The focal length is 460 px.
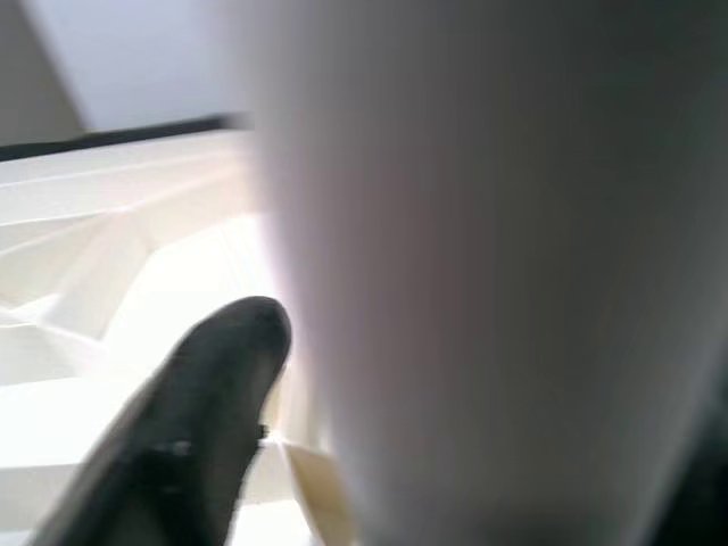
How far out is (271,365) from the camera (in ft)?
0.284

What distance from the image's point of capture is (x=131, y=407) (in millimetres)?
67

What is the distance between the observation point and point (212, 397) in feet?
0.224

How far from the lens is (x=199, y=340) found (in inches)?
3.05

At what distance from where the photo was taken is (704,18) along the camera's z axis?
109mm
